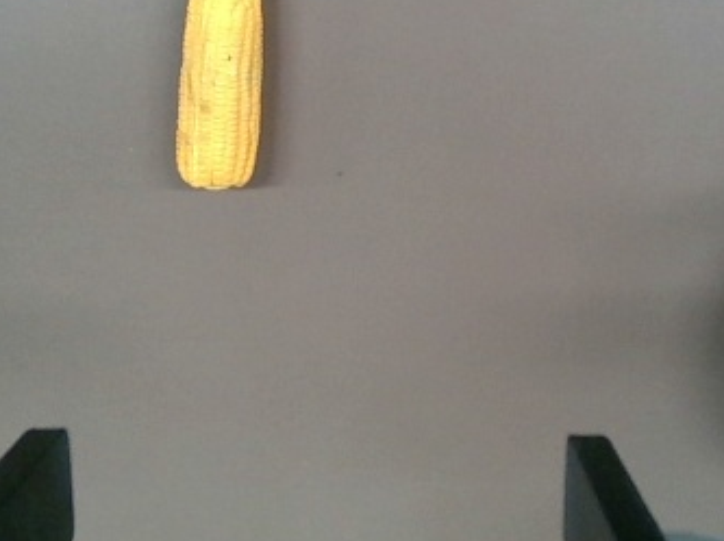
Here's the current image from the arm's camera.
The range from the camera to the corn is 50.9 centimeters.
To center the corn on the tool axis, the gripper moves 8.0 centimeters to the left and 7.3 centimeters up.
